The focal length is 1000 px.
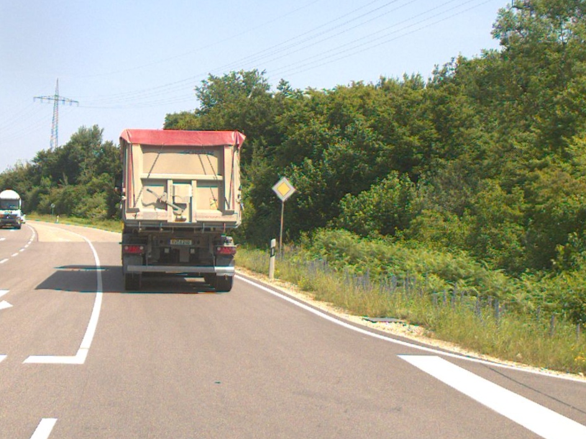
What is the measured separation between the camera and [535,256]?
24771 mm

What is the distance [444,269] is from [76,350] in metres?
12.8

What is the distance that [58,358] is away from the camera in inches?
443

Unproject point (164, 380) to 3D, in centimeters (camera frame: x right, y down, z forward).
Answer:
(-128, 153, 992)

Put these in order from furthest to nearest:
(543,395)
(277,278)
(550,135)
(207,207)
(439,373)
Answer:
(550,135) → (277,278) → (207,207) → (439,373) → (543,395)

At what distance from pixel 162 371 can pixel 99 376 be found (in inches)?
28.9

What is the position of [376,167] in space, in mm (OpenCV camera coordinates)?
(4148, -2489, 51197)

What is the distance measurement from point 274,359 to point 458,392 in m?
2.75

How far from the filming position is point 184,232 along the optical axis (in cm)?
2216

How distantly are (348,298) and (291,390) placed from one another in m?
10.6

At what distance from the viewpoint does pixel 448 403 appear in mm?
9222

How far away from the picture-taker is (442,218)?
29.7 m

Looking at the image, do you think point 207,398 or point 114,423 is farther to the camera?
point 207,398

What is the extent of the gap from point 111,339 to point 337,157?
3689cm

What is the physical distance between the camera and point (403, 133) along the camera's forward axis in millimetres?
46505

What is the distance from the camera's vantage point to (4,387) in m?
9.23

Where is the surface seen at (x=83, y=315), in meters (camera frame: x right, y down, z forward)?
(-3.48, 1.52, 16.46)

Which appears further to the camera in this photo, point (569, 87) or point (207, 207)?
point (569, 87)

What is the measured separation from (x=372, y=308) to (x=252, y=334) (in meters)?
4.79

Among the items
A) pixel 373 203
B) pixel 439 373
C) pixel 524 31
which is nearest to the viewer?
pixel 439 373

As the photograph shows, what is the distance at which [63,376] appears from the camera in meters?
10.0

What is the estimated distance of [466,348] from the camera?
13831mm

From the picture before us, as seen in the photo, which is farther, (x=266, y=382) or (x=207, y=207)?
(x=207, y=207)
